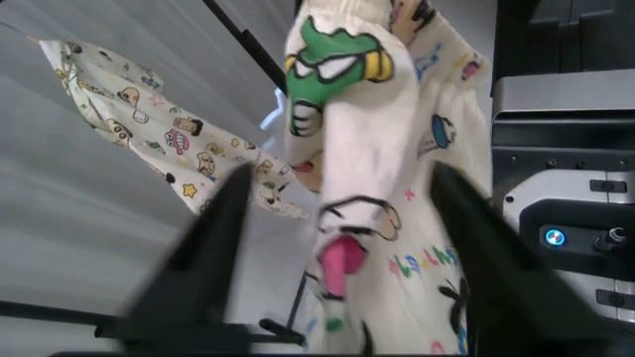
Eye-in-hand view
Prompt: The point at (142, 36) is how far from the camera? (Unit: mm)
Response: 1144 mm

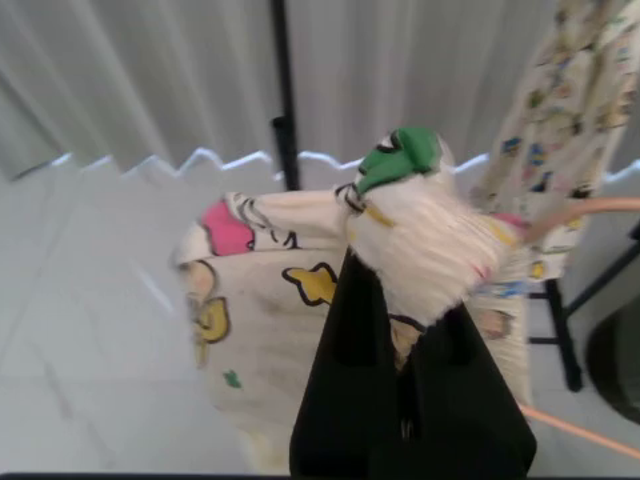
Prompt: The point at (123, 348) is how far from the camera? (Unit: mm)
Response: 1215 mm

